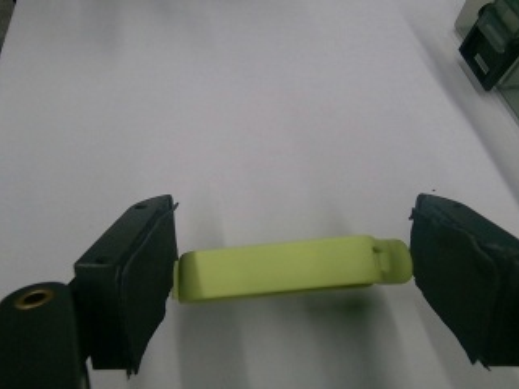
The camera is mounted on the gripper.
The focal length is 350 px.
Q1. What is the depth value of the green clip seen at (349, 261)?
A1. Close to 8.2 cm.

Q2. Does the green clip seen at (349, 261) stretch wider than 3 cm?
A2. No

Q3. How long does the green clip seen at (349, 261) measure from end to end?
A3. Looks like 5.8 cm.

